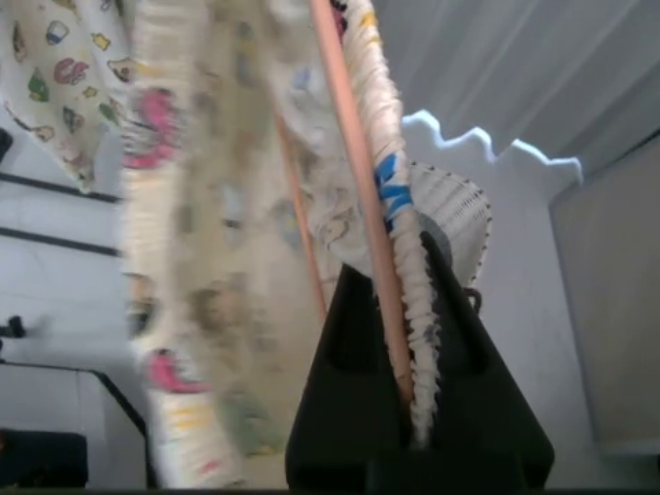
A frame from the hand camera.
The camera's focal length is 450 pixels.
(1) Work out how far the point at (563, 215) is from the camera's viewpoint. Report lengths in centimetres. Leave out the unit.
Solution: 146.8
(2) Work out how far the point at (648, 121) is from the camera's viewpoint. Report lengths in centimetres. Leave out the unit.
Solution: 136.8
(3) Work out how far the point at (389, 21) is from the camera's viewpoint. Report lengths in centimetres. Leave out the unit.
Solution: 116.2
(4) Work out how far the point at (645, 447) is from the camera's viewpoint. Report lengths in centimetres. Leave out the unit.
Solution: 111.3
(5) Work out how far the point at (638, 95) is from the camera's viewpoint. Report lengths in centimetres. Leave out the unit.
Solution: 130.1
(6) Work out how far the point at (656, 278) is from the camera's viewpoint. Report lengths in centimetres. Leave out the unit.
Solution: 113.1
